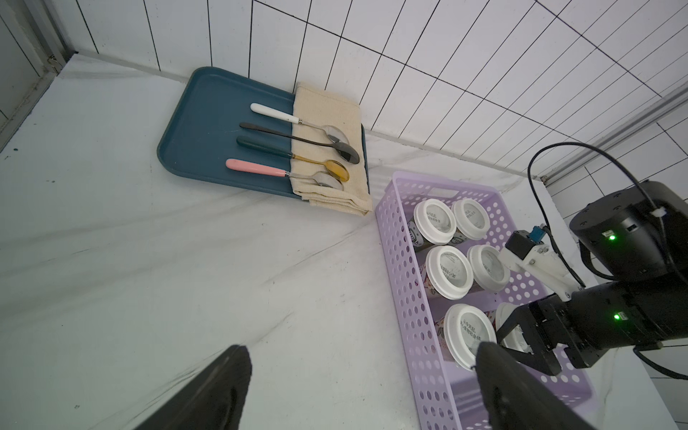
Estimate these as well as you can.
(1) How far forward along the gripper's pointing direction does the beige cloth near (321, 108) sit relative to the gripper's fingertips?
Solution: Around 44.1 centimetres forward.
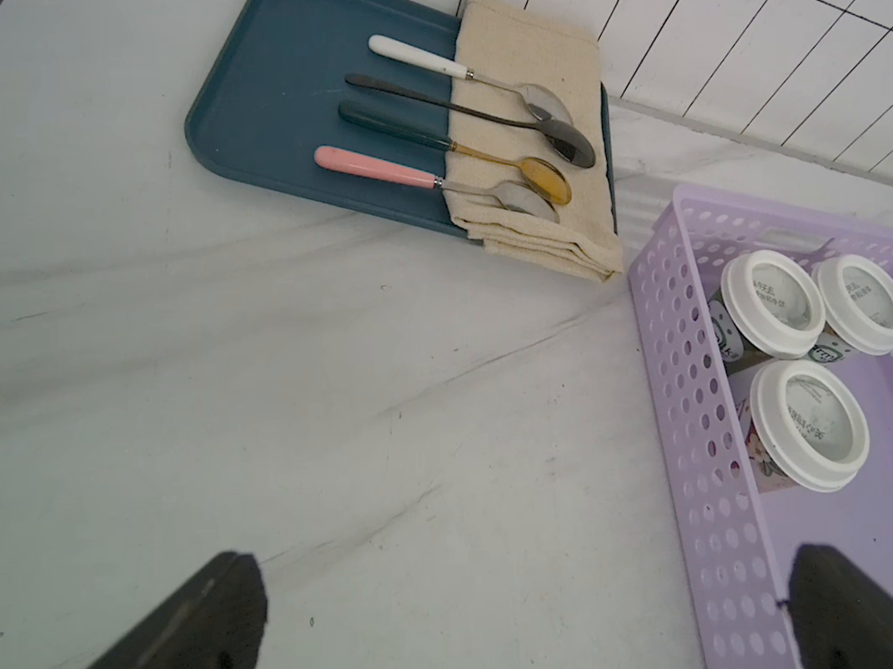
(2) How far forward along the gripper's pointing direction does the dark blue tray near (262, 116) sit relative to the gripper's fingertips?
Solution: Around 33.1 centimetres forward.
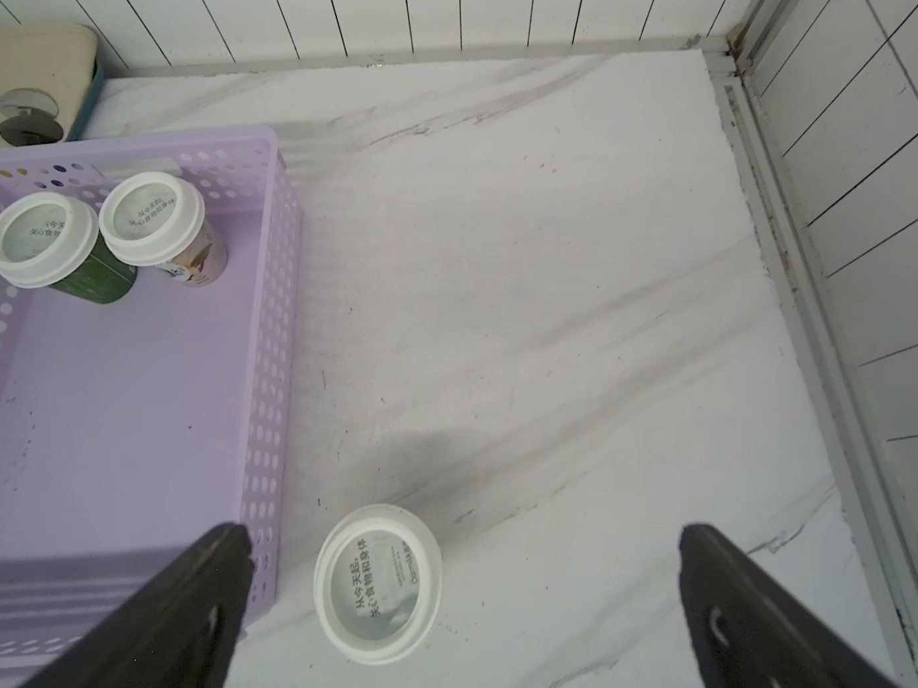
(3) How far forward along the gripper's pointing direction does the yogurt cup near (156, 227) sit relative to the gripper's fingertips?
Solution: Around 25.7 centimetres forward.
